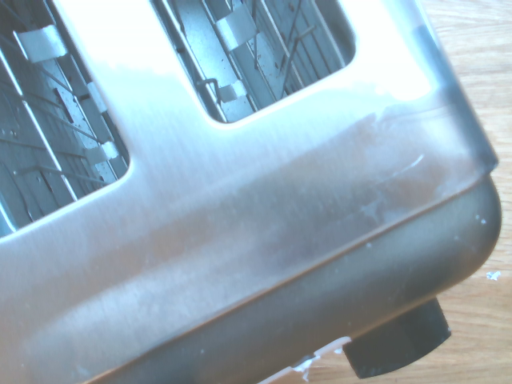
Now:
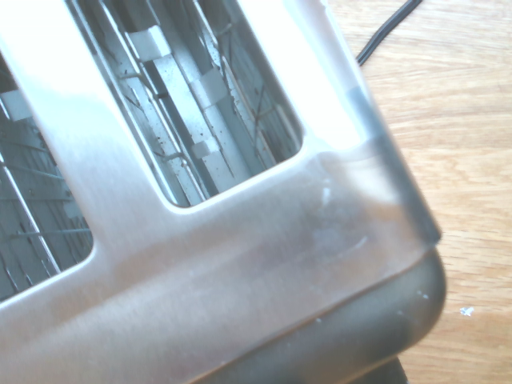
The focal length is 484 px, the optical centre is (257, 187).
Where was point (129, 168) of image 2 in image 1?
[167, 78]
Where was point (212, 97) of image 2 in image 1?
[239, 36]
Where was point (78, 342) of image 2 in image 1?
[114, 264]
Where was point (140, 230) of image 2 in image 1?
[179, 146]
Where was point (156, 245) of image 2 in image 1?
[197, 161]
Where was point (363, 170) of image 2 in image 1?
[419, 83]
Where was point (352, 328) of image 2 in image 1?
[405, 253]
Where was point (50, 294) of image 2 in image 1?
[84, 213]
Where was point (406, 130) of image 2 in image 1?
hidden
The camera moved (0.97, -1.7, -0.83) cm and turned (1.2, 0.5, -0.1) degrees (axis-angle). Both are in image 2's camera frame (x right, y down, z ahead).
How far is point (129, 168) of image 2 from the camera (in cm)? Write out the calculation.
Same point in image 1: (167, 78)
Lens distortion: small
Without the rotation = (167, 78) rotated by (-1.2, -0.5, 0.1) degrees = (163, 88)
Parallax in y = 88 - 168 = -80 px
Pixels from centre = 88 - 187 = -99 px
Depth = (focal length * move down - pixels from centre * move ahead) / parallax = (484 * (-1.7) - (-99) * (-0.83)) / (-80) = (-822.8 - 82.17) / (-80) = -904.97 / (-80) = 11.3 cm
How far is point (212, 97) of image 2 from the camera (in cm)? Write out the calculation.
Same point in image 1: (239, 36)
Lens distortion: small
Without the rotation = (239, 36) rotated by (-1.2, -0.5, 0.1) degrees = (235, 47)
Parallax in y = 47 - 97 = -50 px
Pixels from centre = 47 - 187 = -140 px
Depth = (focal length * move down - pixels from centre * move ahead) / parallax = (484 * (-1.7) - (-140) * (-0.83)) / (-50) = (-822.8 - 116.2) / (-50) = -939 / (-50) = 18.8 cm
